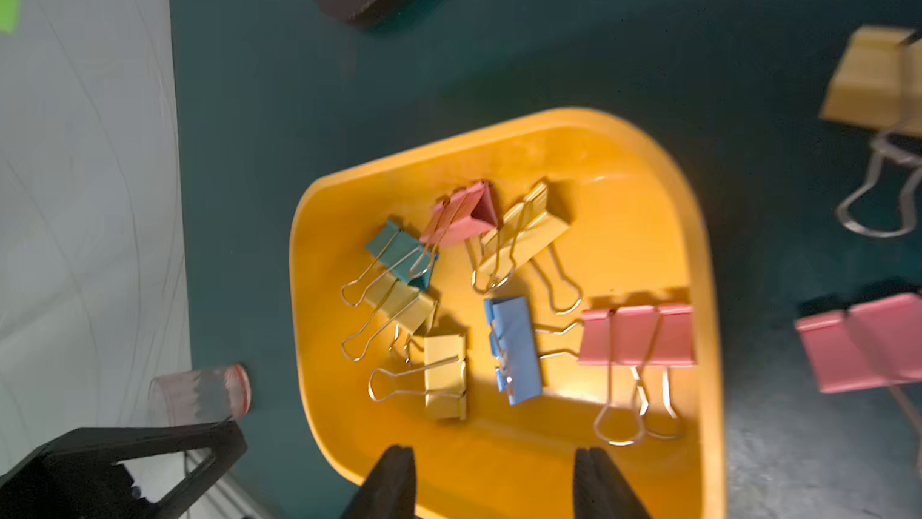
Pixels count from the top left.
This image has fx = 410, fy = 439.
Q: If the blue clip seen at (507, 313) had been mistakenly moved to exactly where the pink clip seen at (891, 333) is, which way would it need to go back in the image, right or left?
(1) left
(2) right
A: (1) left
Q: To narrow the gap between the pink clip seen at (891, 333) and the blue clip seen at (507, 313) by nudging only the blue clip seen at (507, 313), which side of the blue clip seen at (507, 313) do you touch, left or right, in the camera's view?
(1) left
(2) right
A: (1) left
